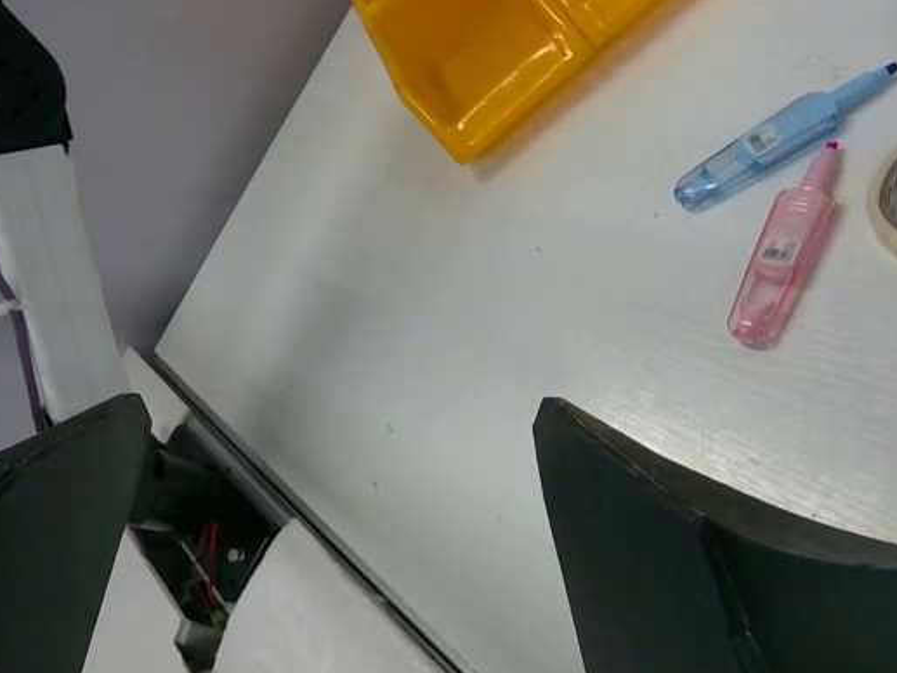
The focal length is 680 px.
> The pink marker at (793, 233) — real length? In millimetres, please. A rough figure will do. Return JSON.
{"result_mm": 114}
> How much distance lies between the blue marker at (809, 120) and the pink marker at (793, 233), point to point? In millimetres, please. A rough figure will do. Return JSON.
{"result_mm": 67}
